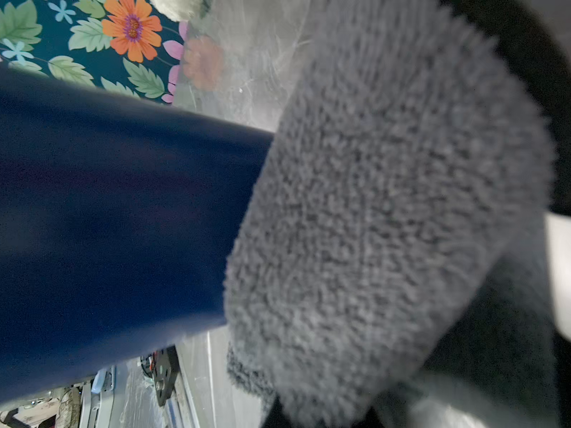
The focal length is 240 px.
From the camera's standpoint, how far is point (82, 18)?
0.46m

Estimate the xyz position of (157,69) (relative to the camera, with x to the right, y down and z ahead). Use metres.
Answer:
(-0.264, -0.284, 0.535)

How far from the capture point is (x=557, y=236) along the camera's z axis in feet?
0.16

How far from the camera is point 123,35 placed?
49.1cm

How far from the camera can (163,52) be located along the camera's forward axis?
0.53 m

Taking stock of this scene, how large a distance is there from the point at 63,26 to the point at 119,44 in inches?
2.93

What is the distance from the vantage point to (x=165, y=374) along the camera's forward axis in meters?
0.35

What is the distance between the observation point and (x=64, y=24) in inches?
17.91

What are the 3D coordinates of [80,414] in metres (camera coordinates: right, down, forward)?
(-0.480, 0.442, 0.647)

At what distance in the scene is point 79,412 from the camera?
649 millimetres

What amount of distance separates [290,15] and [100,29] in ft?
1.49

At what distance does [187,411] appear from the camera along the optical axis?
1.002 feet

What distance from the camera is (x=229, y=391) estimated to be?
0.24 meters

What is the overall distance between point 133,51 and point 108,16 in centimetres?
5.5

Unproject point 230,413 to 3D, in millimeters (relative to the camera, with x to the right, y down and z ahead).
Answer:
(-49, 171, 232)

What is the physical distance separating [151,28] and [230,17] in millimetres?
291
